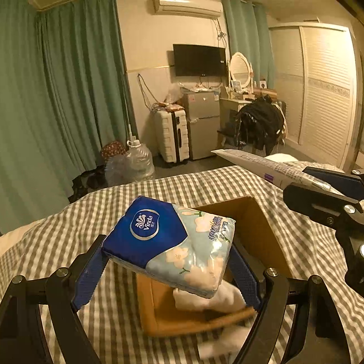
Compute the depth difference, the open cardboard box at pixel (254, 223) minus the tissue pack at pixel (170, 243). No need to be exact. 21 centimetres.
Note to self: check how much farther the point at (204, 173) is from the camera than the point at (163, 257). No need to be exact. 44 centimetres.
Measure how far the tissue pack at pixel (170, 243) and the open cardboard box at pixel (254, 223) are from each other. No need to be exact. 25 centimetres.
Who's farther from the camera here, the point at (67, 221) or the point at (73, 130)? The point at (73, 130).
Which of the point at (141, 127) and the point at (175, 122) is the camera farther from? The point at (141, 127).
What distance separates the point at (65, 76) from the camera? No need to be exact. 133 centimetres.
